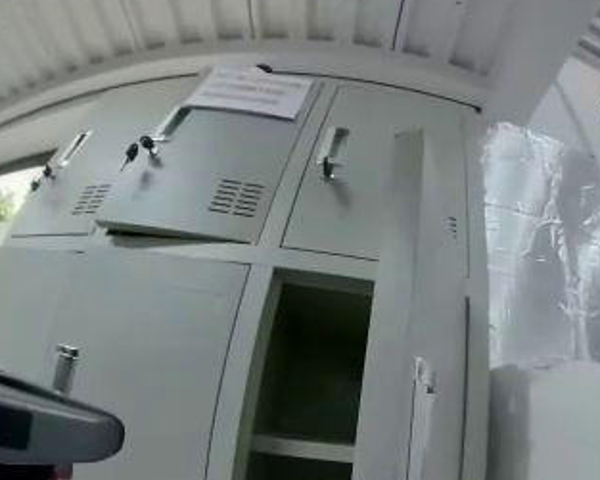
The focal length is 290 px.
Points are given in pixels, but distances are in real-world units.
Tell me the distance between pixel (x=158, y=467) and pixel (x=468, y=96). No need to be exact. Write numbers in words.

One thousand eight hundred seventy-nine millimetres

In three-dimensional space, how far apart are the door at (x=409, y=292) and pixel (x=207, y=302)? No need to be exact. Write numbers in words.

Two hundred ninety-nine millimetres

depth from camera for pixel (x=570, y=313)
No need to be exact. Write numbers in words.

Three hundred forty-nine millimetres

